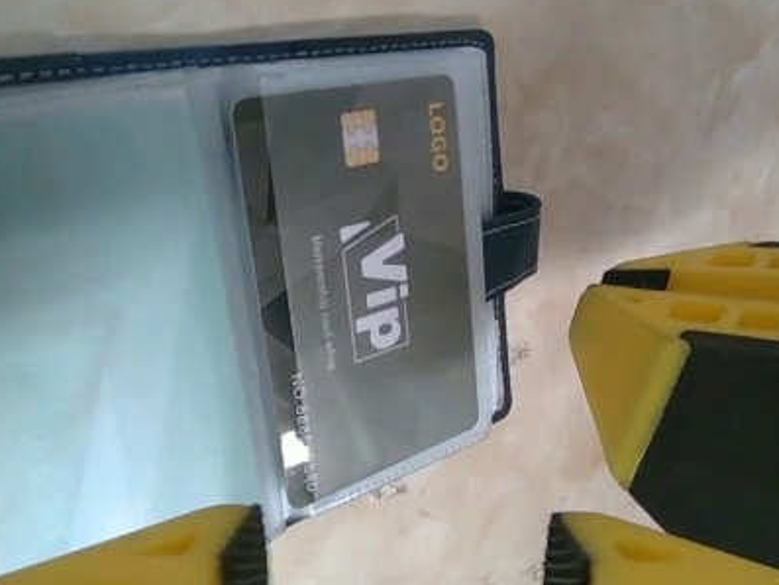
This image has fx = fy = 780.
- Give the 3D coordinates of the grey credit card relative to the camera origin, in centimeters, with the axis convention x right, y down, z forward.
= [-1.0, -1.9, 16.0]
